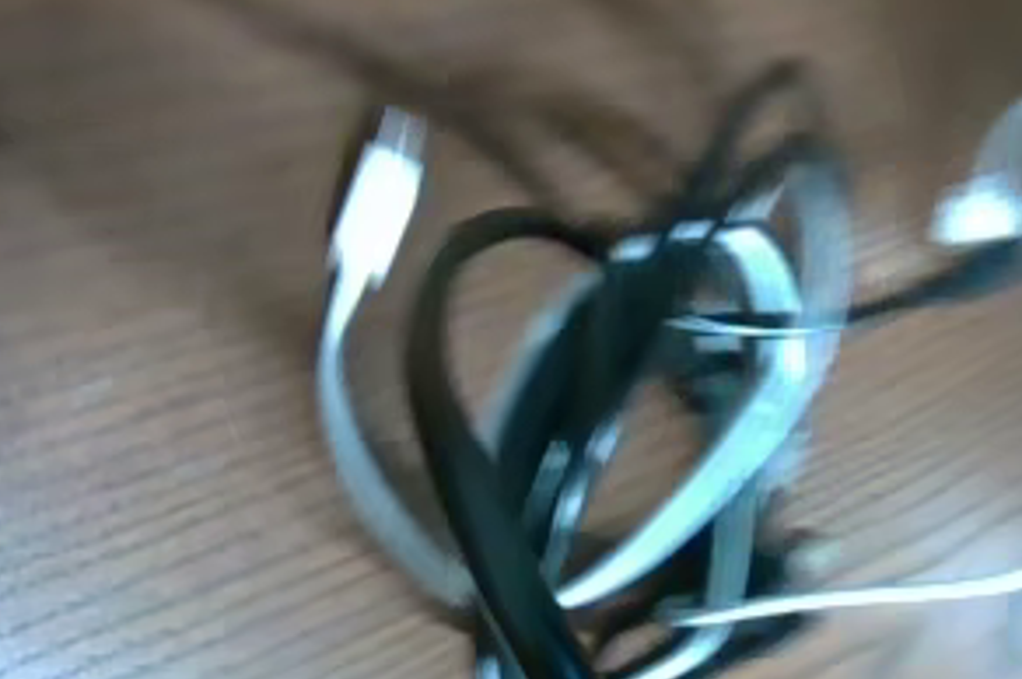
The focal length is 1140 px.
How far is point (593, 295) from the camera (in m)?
0.228
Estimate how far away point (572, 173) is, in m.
0.221
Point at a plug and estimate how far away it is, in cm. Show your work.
Position in the image: (386, 173)
Opposite edges: (351, 270), (412, 117)
Size in pixels = √((412 - 351)² + (270 - 117)²) = 165 px
Physical size ≈ 2.9 cm
Distance = focal length · physical size / size in pixels = 1140 · 2.9 / 165 = 20.0 cm
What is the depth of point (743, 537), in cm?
27.0
